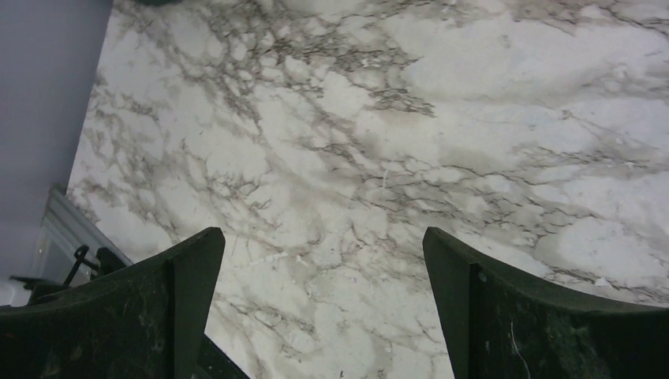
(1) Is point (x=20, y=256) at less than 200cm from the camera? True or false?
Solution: true
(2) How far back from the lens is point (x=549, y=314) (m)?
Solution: 0.06
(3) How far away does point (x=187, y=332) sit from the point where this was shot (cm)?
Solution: 11
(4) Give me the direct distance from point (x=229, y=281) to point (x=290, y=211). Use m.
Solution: 0.13
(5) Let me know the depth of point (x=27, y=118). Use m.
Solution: 0.56
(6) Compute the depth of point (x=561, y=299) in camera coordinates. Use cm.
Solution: 7
